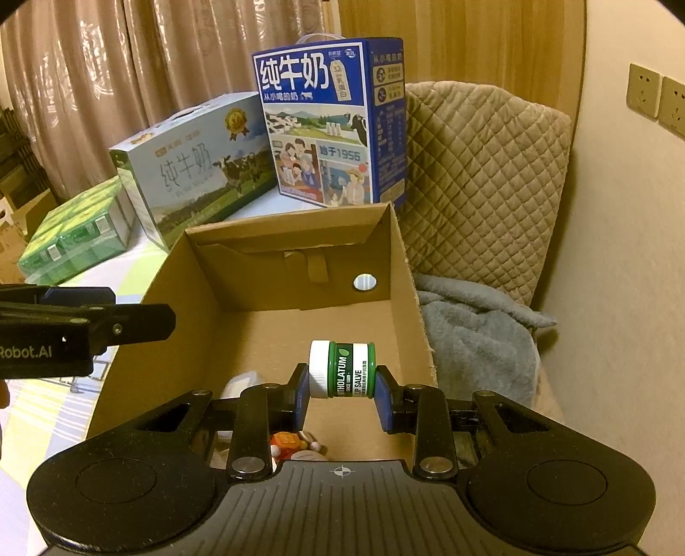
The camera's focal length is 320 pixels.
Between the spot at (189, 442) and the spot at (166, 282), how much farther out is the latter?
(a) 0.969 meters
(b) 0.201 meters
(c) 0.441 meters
(b)
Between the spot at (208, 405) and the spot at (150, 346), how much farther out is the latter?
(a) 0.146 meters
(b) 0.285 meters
(a)
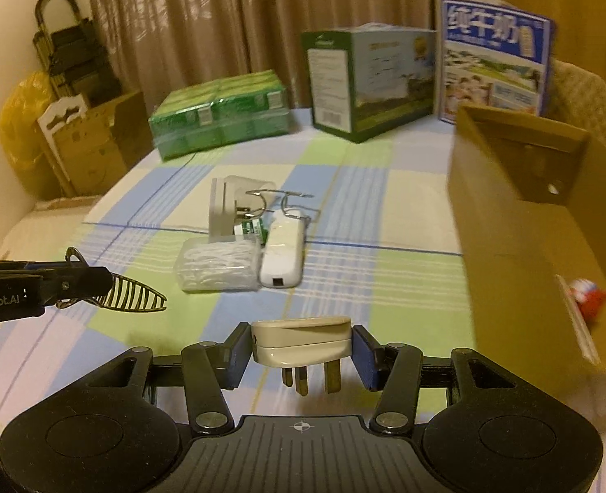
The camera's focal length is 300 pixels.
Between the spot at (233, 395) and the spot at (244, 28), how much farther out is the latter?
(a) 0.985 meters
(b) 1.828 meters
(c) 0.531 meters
(a)
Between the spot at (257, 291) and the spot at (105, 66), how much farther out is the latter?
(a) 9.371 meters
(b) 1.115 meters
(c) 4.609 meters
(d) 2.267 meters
(b)
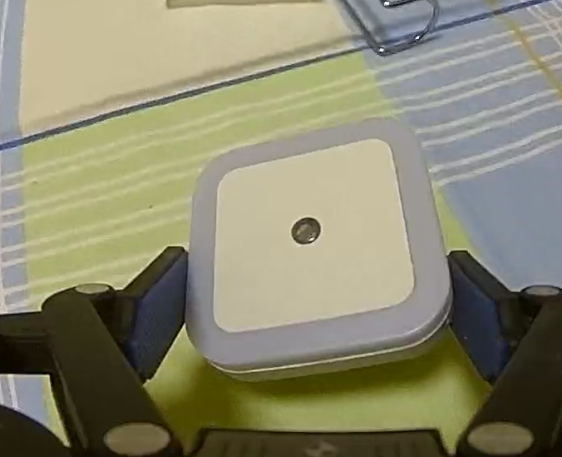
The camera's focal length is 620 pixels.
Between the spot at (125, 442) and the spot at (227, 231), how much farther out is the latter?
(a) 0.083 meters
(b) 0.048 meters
(a)
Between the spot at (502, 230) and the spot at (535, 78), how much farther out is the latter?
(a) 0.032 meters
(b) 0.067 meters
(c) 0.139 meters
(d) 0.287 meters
(a)
